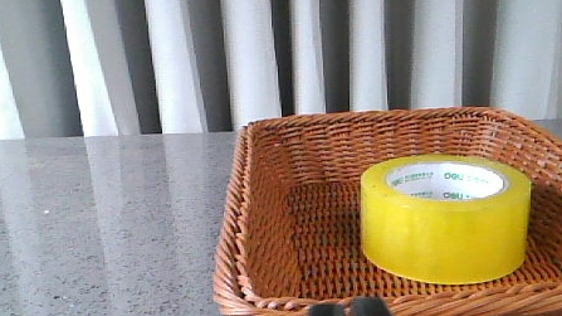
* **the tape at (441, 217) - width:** 10 centimeters
